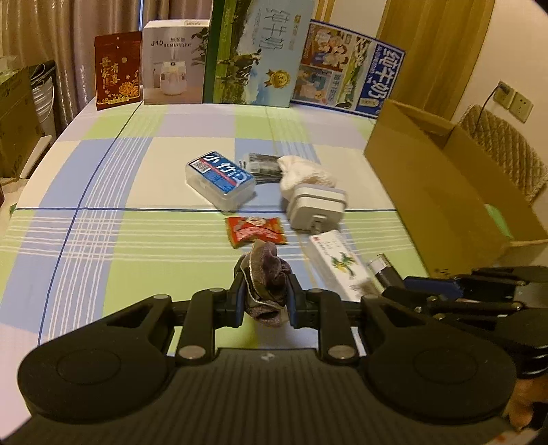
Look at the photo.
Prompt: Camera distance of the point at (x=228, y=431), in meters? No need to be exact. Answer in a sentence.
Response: Along the camera's viewing axis, the point at (x=228, y=431) is 0.04m out.

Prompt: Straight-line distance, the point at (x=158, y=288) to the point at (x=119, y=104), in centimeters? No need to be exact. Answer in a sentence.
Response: The segment joining the point at (x=158, y=288) and the point at (x=119, y=104) has a length of 46cm.

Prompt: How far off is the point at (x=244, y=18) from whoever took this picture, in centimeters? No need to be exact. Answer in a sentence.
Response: The point at (x=244, y=18) is at a depth of 39cm.

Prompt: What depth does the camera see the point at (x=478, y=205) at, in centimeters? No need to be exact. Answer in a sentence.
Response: Seen from the camera, the point at (x=478, y=205) lies at a depth of 21cm.

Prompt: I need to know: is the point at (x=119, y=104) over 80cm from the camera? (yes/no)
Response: No

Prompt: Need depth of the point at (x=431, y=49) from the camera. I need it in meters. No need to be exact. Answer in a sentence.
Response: Along the camera's viewing axis, the point at (x=431, y=49) is 0.58m out.

